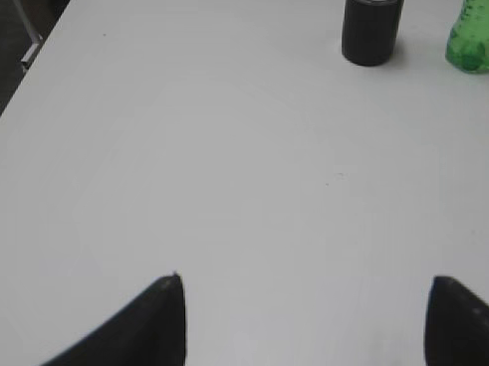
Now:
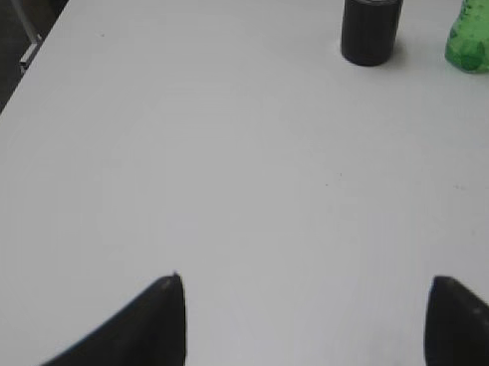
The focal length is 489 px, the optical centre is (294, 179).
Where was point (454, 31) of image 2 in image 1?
[455, 31]
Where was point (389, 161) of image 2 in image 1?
[390, 161]
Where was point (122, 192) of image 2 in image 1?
[124, 191]
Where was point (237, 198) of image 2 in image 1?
[238, 197]
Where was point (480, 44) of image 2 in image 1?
[481, 44]
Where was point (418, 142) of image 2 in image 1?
[419, 142]
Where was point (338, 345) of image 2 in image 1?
[338, 344]
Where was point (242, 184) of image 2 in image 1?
[243, 184]
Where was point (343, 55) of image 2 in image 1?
[343, 55]
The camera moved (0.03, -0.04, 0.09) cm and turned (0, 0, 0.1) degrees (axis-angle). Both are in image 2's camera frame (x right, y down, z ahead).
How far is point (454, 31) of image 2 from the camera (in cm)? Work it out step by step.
Match in image 1: (455, 31)
Lens distortion: small
Corrected for the turn = (455, 31) rotated by (0, 0, -0.1) degrees = (455, 31)
Shift in x = 455 - 454 = 1 px, too small to triangulate
Depth by eye ≈ 52.3 cm
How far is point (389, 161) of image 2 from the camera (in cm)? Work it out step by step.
Match in image 1: (390, 161)
Lens distortion: small
Corrected for the turn = (390, 161) rotated by (0, 0, -0.1) degrees = (390, 161)
Shift in x = 390 - 389 = 1 px, too small to triangulate
Depth by eye ≈ 44.8 cm
